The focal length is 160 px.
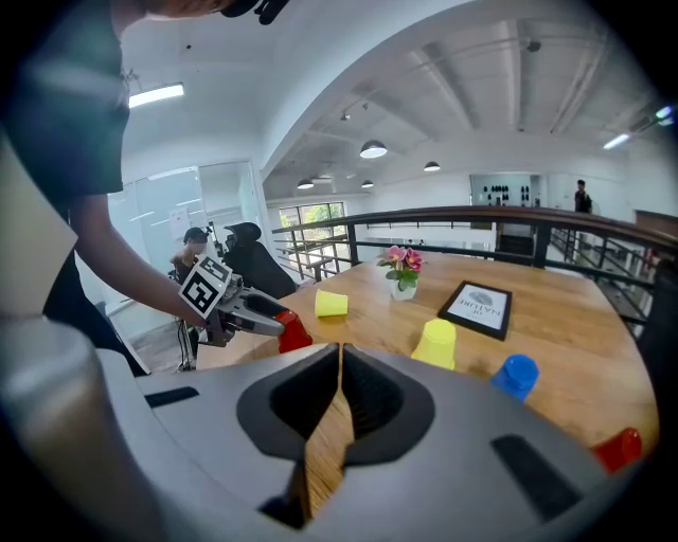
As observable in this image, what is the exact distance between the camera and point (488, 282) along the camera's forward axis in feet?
1.323

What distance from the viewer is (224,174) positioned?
2.243 meters

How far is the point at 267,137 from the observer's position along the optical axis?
1939mm

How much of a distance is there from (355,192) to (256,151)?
443.3cm

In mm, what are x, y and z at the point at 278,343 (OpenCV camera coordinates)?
(-146, 171, 329)

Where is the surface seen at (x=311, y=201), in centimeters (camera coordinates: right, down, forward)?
(-109.5, -238.9, 542.9)

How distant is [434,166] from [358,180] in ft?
9.783

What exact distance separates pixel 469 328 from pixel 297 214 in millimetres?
5828

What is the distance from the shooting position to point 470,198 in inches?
160.85

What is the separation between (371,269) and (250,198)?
2.962m

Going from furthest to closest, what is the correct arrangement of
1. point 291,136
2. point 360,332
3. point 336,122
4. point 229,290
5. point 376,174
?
point 376,174 → point 336,122 → point 291,136 → point 360,332 → point 229,290

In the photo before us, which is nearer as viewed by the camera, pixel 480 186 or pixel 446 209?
pixel 446 209

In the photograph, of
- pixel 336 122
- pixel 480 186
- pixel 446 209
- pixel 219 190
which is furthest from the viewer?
pixel 480 186

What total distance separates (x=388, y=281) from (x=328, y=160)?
563.2 cm

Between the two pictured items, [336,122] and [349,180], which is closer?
[336,122]

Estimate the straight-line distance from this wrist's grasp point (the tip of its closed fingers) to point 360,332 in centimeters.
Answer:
24.8

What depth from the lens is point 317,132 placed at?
3.215 metres

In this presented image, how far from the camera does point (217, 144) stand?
1789mm

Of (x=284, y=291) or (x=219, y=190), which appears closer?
(x=284, y=291)

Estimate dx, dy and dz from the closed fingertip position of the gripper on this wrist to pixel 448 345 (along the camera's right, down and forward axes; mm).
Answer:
(152, 53, 76)

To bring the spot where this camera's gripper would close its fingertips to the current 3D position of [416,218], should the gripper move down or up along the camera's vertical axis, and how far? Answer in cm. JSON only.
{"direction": "up", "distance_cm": 34.4}

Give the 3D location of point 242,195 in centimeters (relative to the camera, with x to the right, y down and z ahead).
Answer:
(-201.5, -146.4, 273.4)

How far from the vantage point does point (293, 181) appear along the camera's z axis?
4.849 meters

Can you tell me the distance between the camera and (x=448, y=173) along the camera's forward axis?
4136 millimetres

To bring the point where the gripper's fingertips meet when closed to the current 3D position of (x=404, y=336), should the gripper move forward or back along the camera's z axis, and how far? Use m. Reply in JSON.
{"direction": "forward", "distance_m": 0.194}

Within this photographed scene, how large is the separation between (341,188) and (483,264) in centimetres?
600.3

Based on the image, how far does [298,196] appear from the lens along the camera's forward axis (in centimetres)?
505.4
